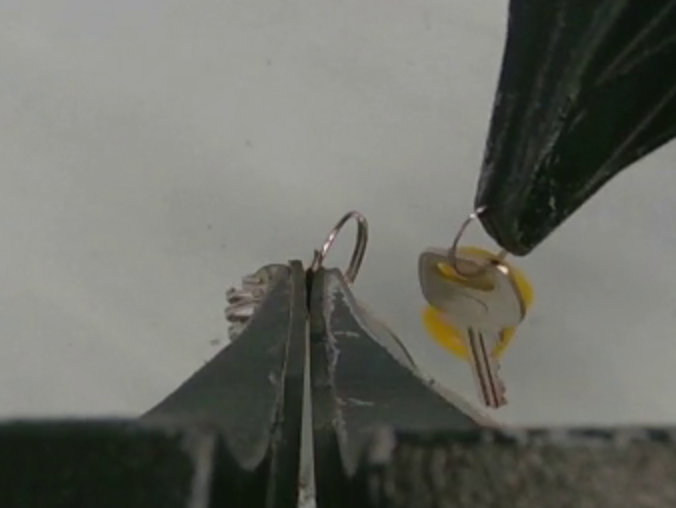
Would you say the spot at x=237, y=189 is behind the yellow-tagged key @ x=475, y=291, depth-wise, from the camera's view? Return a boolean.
True
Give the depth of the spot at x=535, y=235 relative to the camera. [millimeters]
That's 167 millimeters.
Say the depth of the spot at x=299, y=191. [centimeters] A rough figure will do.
I'd say 42 centimeters.
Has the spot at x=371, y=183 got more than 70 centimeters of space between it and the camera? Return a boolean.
False
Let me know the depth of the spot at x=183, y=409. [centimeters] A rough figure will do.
8 centimeters or so.
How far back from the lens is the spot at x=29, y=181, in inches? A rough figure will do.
The spot at x=29, y=181 sits about 17 inches away.
